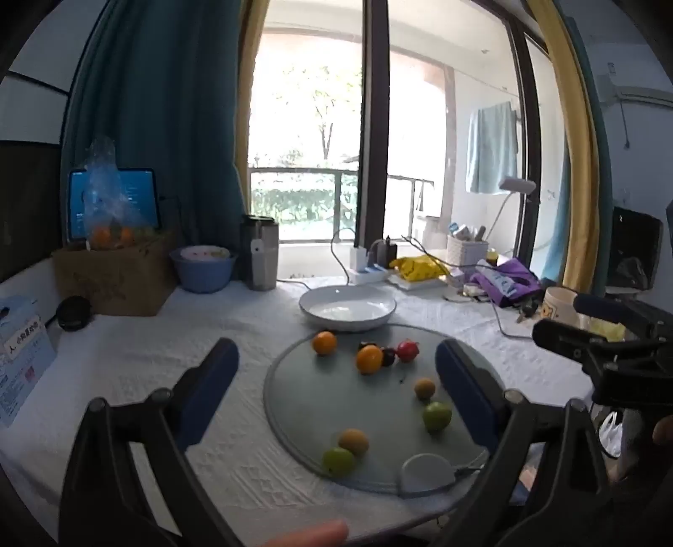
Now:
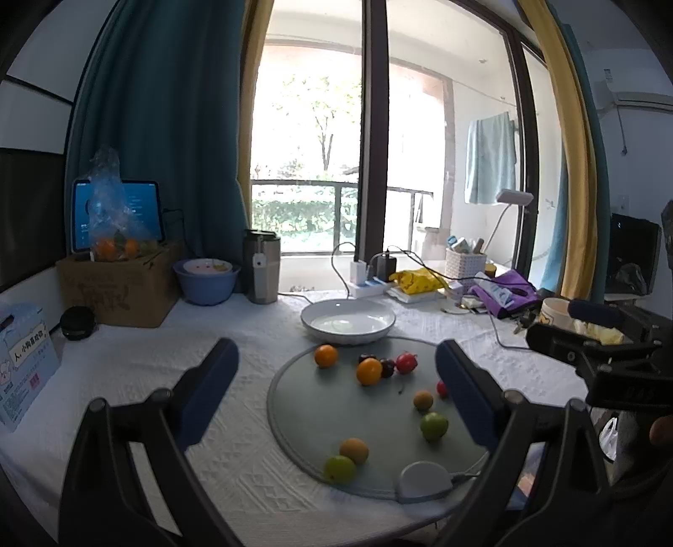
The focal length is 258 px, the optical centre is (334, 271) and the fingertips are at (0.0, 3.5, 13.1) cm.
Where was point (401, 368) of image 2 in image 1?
[402, 356]
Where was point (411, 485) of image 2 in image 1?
[413, 478]
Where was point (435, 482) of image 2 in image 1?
[438, 476]
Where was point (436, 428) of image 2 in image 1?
[439, 418]
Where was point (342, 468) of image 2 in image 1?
[340, 461]
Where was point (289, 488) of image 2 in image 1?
[286, 481]
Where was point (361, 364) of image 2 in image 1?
[361, 352]
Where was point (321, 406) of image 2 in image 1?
[319, 395]
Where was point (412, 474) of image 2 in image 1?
[414, 467]
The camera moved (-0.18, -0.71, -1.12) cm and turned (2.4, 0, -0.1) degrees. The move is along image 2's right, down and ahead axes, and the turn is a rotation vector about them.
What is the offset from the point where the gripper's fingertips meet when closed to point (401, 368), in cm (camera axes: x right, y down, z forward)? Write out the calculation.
Match in image 1: (402, 356)
Lens distortion: small
Without the rotation = (402, 356) rotated by (-2.4, 0, 0.1) degrees = (403, 368)
Disparity in x = 403 - 401 = 2 px, too small to triangulate
Depth ≈ 33.9 cm
Right of the camera ≈ 9.4 cm
Down from the camera ≈ 13.8 cm
From the fingertips = (right, down, depth) - fingertips = (9.4, 13.8, 33.9) - (0.0, 3.5, 13.1) = (9.4, 10.3, 20.8) cm
Between the fingers? no
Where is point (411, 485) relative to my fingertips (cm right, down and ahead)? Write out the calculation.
Match in image 1: (413, 478)
Lens distortion: too large to triangulate
Depth ≈ 16.3 cm
Right of the camera ≈ 6.9 cm
Down from the camera ≈ 19.1 cm
From the fingertips = (right, down, depth) - fingertips = (6.9, 19.1, 16.3) - (0.0, 3.5, 13.1) = (6.9, 15.6, 3.2) cm
Between the fingers? no
